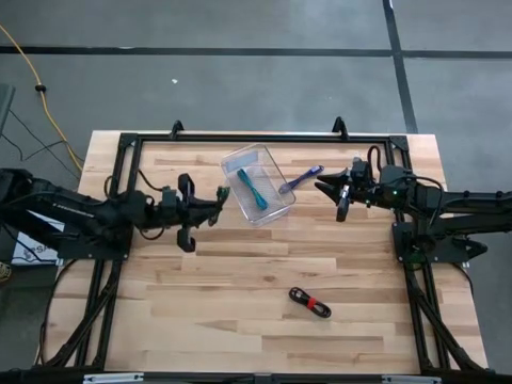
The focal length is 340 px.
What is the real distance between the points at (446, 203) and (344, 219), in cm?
22.7
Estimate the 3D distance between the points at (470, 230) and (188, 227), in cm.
68.8
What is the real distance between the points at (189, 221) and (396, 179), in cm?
46.7
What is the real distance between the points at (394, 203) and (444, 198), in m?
0.11
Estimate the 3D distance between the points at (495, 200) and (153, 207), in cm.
76.2
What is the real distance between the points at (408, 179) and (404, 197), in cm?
5.5
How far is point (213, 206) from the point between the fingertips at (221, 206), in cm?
1.8
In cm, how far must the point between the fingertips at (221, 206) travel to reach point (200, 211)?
5.2
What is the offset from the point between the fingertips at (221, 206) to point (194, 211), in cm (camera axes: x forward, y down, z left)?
-2.0, 1.1, 6.0
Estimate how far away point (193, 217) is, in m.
0.78
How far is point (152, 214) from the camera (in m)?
0.79
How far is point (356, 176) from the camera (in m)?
0.77
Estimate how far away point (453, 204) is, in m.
0.76
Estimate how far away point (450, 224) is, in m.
0.87
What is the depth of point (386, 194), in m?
0.77
